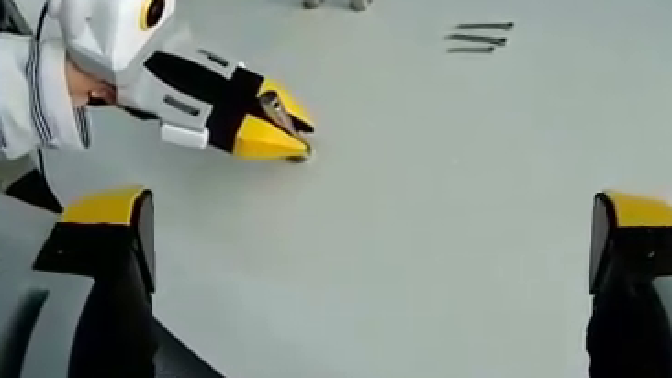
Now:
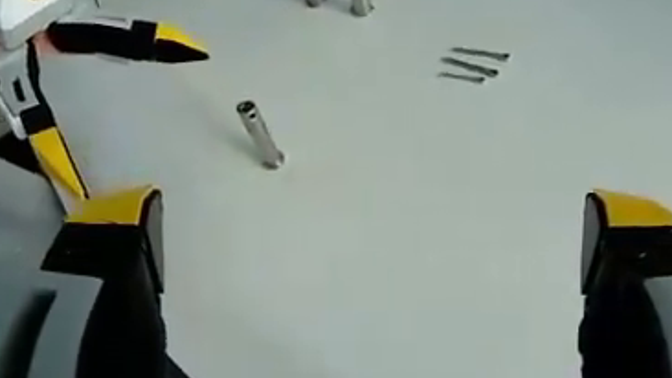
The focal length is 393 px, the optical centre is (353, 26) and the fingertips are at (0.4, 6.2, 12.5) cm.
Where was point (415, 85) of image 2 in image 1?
[424, 64]
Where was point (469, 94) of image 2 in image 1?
[477, 66]
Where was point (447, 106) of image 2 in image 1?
[457, 80]
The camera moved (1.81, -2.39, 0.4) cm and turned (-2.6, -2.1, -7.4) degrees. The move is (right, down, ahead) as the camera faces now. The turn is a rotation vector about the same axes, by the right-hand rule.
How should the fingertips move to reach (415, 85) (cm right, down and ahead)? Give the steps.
Match in image 1: (424, 64)
Lens distortion: small
With the camera's turn undone = (424, 64) rotated by (2.6, 2.1, 7.4) degrees = (434, 56)
Shift in y = 56 - 85 = -29 px
Pixels from centre = 56 - 26 = 30 px
Depth = (focal length * move down - pixels from centre * move ahead) / shift = (393 * (-2.39) - 30 * 0.4) / (-29) = (-939.27 - 12) / (-29) = -951.27 / (-29) = 32.8 cm
Right of the camera = (x - centre x) * depth / focal length = (415 - 353) * 32.8 / 393 = 5.2 cm
Down from the camera = (y - centre y) * depth / focal length = (85 - 26) * 32.8 / 393 = 4.9 cm
From the fingertips = (right, down, depth) - fingertips = (5.2, 4.9, 32.8) - (0.4, 6.2, 12.5) = (4.8, -1.3, 20.3) cm
Between the fingers? no
